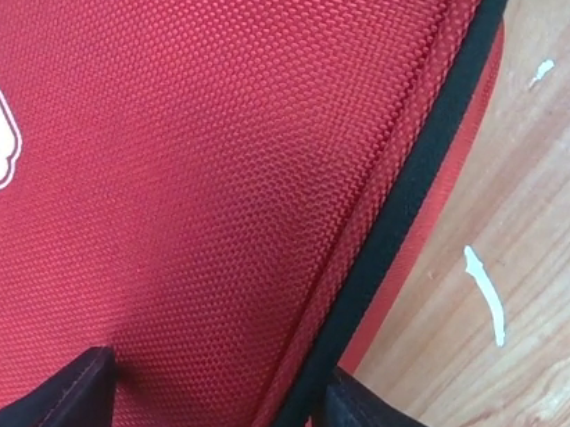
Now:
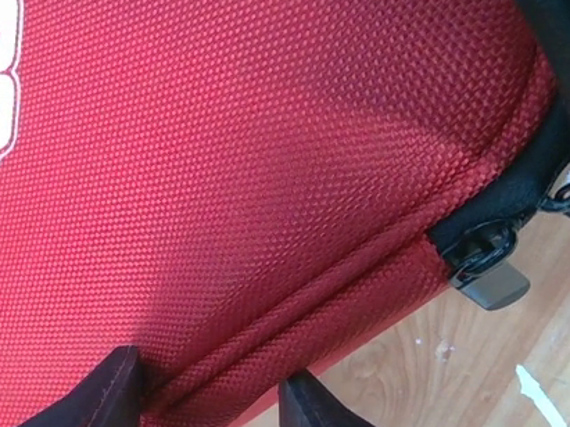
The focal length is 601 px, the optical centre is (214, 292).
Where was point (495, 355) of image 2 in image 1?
[447, 236]
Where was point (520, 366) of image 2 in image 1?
[468, 247]
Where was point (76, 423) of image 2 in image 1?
on the gripper
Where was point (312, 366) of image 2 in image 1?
on the gripper
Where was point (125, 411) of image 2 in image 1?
on the gripper
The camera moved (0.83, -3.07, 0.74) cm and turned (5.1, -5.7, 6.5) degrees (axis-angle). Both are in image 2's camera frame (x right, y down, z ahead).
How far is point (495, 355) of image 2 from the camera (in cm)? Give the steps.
In image 1: (447, 236)
Lens distortion: small
Without the rotation = (447, 236) rotated by (-5.1, 5.7, -6.5) degrees = (512, 258)
Parallax in y = 258 - 355 = -97 px
Pixels from centre = 258 - 292 = -34 px
Depth = (focal length * move down - pixels from centre * move ahead) / parallax = (601 * (-3.07) - (-34) * 0.74) / (-97) = (-1845.07 - (-25.16)) / (-97) = -1819.91 / (-97) = 18.8 cm
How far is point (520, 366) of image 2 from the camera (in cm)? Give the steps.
In image 1: (468, 247)
Lens distortion: small
Without the rotation = (468, 247) rotated by (-5.1, 5.7, -6.5) degrees = (536, 266)
Parallax in y = 266 - 366 = -100 px
Pixels from centre = 266 - 292 = -26 px
Depth = (focal length * move down - pixels from centre * move ahead) / parallax = (601 * (-3.07) - (-26) * 0.74) / (-100) = (-1845.07 - (-19.24)) / (-100) = -1825.83 / (-100) = 18.3 cm
